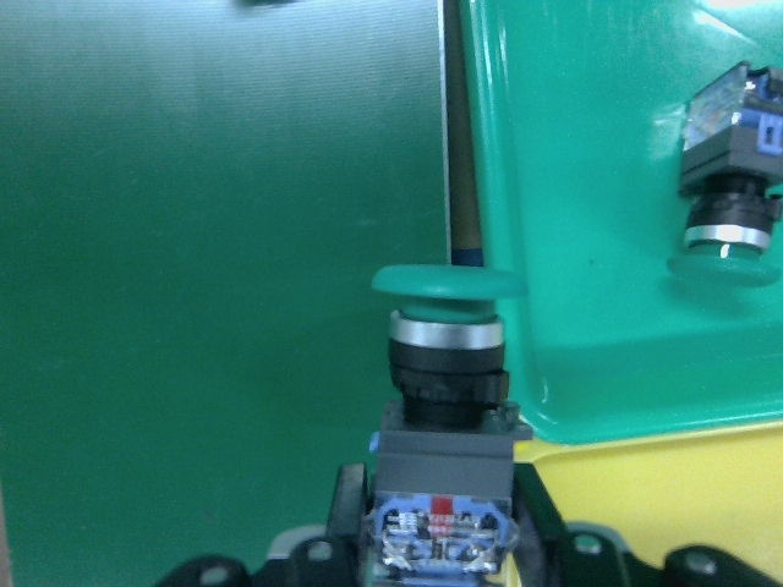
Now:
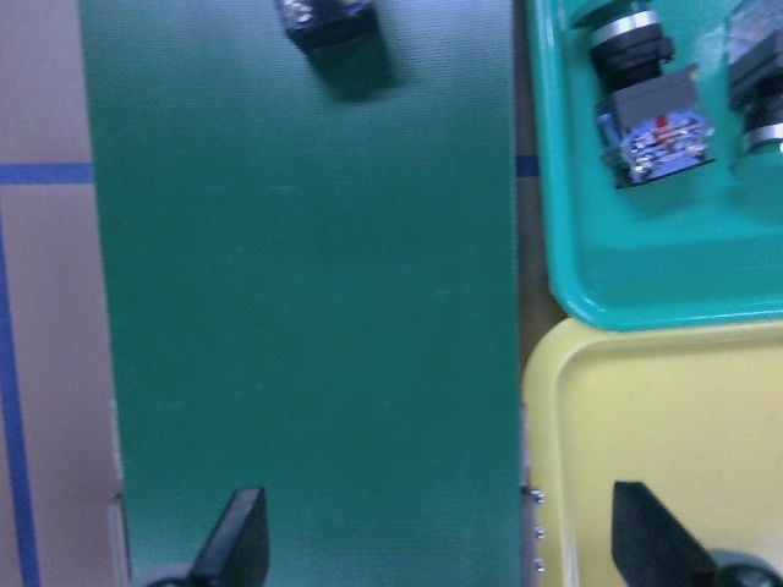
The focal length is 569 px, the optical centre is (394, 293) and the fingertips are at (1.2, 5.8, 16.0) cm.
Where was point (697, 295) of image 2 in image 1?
[649, 401]
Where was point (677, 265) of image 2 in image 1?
[628, 364]
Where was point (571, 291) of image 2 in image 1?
[524, 405]
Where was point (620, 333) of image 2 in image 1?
[572, 446]
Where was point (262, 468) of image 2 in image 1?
out of view
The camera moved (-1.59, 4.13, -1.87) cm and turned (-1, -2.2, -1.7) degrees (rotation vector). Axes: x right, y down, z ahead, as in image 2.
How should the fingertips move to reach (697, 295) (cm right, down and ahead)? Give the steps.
In image 1: (649, 401)
Lens distortion: small
Without the rotation = (649, 401) rotated by (1, 2.2, 1.7) degrees = (672, 401)
Disparity in y = 401 - 295 = 106 px
Pixels from centre = 401 - 293 = 108 px
Depth = (focal length * move down - pixels from centre * move ahead) / disparity = (569 * 4.13 - 108 * (-1.87)) / 106 = (2349.97 - (-201.96)) / 106 = 2551.93 / 106 = 24.1 cm
Right of the camera = (x - centre x) * depth / focal length = (697 - 394) * 24.1 / 569 = 12.8 cm
Down from the camera = (y - centre y) * depth / focal length = (295 - 293) * 24.1 / 569 = 0.1 cm
From the fingertips = (right, down, depth) - fingertips = (12.8, 0.1, 24.1) - (1.2, 5.8, 16.0) = (11.6, -5.7, 8.1) cm
Would the fingertips close on that exact spot? no
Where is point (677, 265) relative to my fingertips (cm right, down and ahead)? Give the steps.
In image 1: (628, 364)
Lens distortion: small
Without the rotation = (628, 364) rotated by (1, 2.2, 1.7) degrees = (651, 362)
Disparity in y = 362 - 265 = 97 px
Pixels from centre = 362 - 293 = 69 px
Depth = (focal length * move down - pixels from centre * move ahead) / disparity = (569 * 4.13 - 69 * (-1.87)) / 97 = (2349.97 - (-129.03)) / 97 = 2479 / 97 = 25.6 cm
Right of the camera = (x - centre x) * depth / focal length = (677 - 394) * 25.6 / 569 = 12.7 cm
Down from the camera = (y - centre y) * depth / focal length = (265 - 293) * 25.6 / 569 = -1.3 cm
From the fingertips = (right, down, depth) - fingertips = (12.7, -1.3, 25.6) - (1.2, 5.8, 16.0) = (11.5, -7.1, 9.6) cm
Would the fingertips close on that exact spot? no
